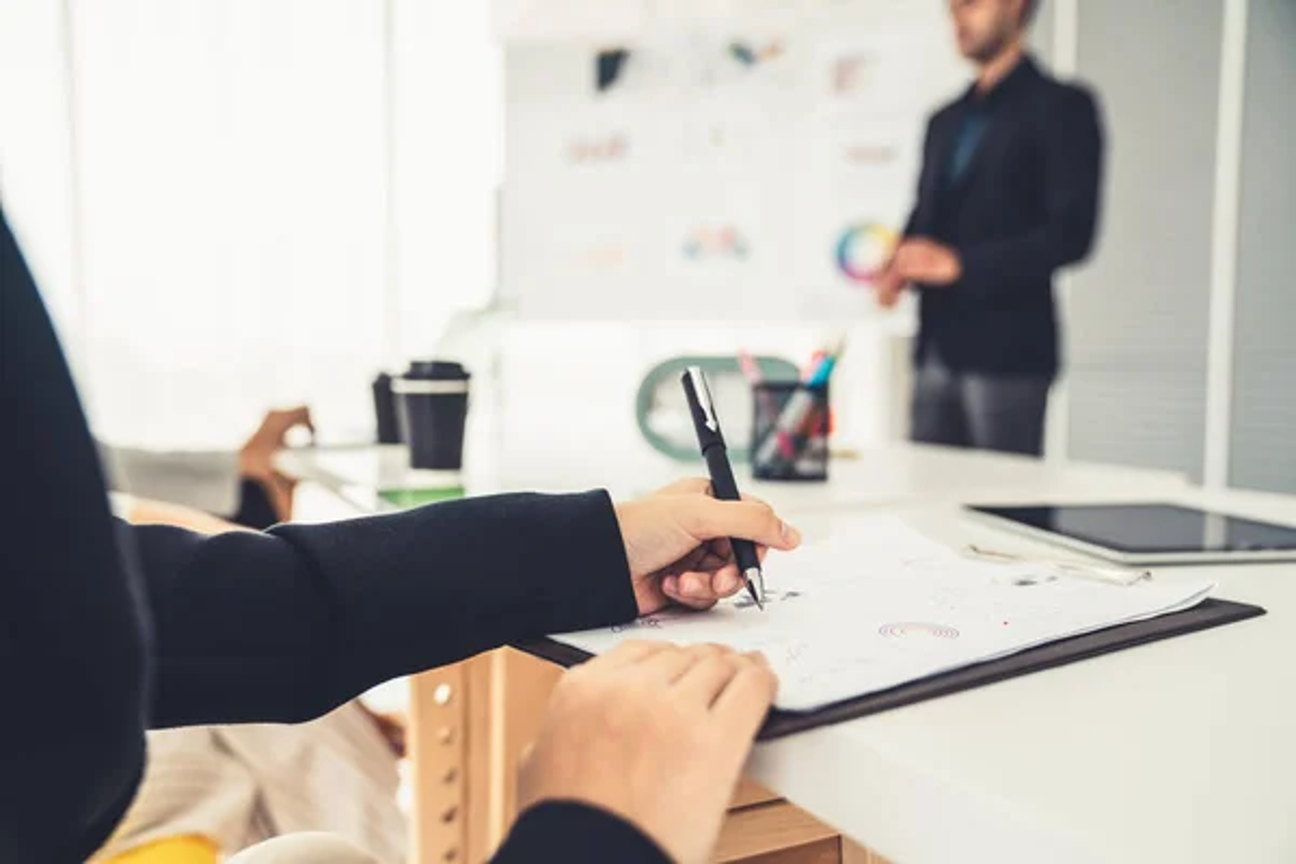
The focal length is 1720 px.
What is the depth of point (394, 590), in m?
0.83
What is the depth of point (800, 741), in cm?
73.8
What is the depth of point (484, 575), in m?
0.84
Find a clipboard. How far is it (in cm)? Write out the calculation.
Pixel: (975, 670)
Edges: (528, 651), (1260, 612)
Apparent size = √((1260 − 528)² + (651 − 612)²) = 733 px
Physical size ≈ 34.0 cm
Depth = focal length × physical size / apparent size = 1720 × 34.0 / 733 = 79.8 cm
